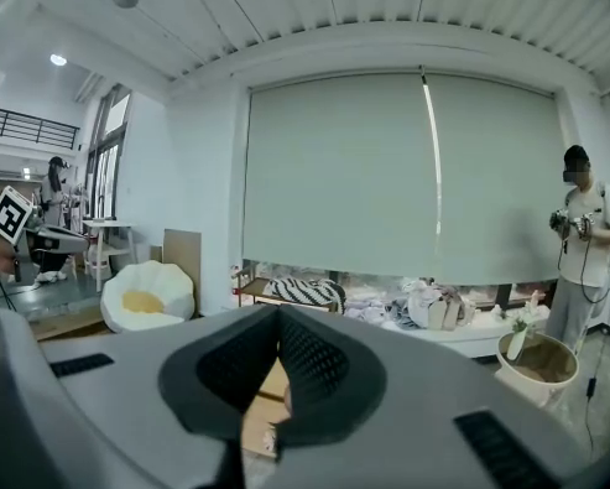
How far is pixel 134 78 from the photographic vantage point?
1023 mm

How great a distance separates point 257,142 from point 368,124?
104.6cm

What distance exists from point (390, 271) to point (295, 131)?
147.9 centimetres

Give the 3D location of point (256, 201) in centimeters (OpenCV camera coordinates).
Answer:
(-46.1, -41.1, 171.7)

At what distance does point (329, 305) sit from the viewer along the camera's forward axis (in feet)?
3.880

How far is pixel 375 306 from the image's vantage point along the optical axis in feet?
5.085

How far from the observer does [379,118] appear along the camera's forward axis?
1.329 metres

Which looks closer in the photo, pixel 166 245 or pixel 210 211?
pixel 210 211

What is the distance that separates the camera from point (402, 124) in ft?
4.247

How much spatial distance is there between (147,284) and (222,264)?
34.10 inches

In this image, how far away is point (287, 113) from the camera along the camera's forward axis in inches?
59.32

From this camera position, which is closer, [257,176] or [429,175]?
[429,175]

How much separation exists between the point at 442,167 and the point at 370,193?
643 millimetres

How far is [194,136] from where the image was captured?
1.578m

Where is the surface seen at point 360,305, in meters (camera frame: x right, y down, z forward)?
(0.477, 0.522, 1.592)

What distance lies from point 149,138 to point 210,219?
5.628ft

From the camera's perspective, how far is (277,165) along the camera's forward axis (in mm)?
1613

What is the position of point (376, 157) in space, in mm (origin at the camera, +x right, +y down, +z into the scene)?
(603, -688, 1397)

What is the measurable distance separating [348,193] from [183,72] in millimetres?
2385

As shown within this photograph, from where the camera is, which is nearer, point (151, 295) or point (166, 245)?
point (151, 295)

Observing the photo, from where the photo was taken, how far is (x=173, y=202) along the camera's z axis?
1.760 m
